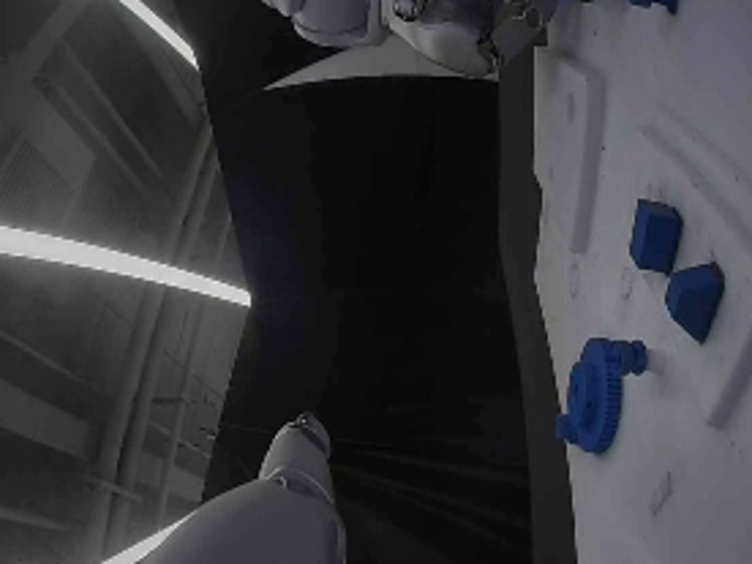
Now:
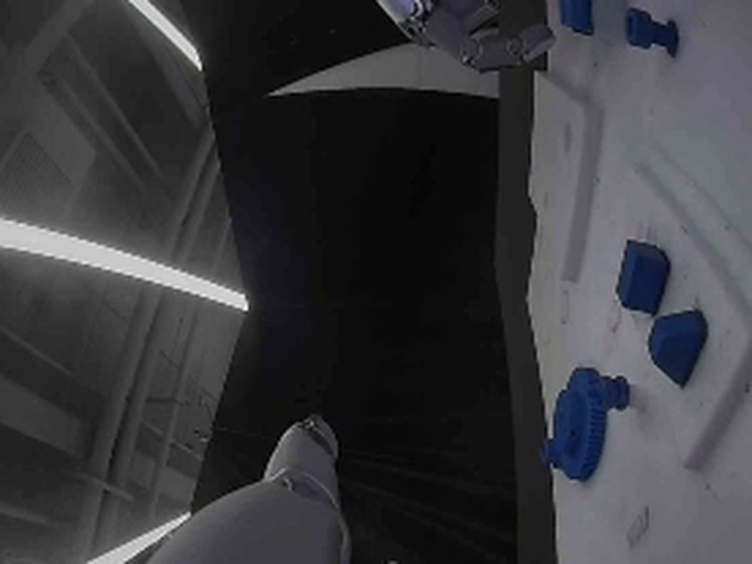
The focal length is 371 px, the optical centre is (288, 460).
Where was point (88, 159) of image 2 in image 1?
[87, 163]
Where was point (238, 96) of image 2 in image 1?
[234, 92]
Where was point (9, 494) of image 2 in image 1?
[18, 500]
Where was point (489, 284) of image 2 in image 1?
[493, 269]
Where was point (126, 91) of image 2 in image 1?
[123, 93]
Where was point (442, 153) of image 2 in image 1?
[442, 139]
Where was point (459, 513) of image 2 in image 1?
[469, 500]
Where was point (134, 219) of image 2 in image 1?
[135, 220]
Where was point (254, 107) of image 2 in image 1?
[251, 102]
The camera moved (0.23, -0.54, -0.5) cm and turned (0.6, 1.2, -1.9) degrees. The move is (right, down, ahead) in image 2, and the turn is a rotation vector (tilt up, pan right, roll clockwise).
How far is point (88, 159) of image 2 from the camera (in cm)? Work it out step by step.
Same point in image 1: (87, 163)
Lens distortion: too large to triangulate
Estimated depth ≈ 175.8 cm
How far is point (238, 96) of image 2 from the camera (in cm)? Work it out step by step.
Same point in image 1: (234, 92)
Lens distortion: too large to triangulate
Estimated depth ≈ 106.8 cm
